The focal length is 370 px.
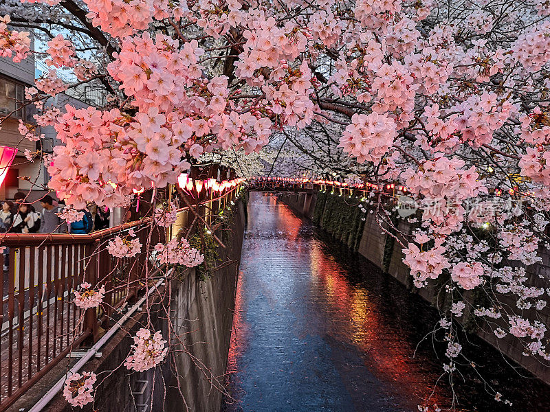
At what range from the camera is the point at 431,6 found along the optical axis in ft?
21.0

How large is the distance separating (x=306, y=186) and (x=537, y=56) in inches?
1906

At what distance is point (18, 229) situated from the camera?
722 cm

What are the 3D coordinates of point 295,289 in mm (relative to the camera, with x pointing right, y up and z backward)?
(941, -3874, -17219)

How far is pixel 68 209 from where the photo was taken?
154 inches

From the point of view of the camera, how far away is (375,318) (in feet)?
47.5

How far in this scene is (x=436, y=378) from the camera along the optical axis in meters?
10.4

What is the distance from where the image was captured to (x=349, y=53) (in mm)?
3809

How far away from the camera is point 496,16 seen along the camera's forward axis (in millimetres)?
6363

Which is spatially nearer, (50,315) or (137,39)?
(137,39)

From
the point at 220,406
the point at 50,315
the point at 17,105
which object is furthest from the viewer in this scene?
the point at 17,105

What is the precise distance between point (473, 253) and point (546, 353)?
3383 mm

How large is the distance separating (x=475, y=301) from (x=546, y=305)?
259 cm

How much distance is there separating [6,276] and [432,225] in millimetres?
7723

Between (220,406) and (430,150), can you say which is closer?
(430,150)

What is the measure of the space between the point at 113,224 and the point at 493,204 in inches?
362

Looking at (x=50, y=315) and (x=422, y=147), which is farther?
(x=50, y=315)

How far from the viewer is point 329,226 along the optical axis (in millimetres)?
34031

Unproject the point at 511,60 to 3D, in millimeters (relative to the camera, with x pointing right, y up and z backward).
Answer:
(3200, 1980, -5031)

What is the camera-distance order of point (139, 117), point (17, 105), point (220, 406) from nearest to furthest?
point (139, 117) < point (220, 406) < point (17, 105)

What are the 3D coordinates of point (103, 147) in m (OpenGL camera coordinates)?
(-0.81, 0.28, -1.75)

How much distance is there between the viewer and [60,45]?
10.5 ft

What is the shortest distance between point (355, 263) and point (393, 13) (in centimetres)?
2096
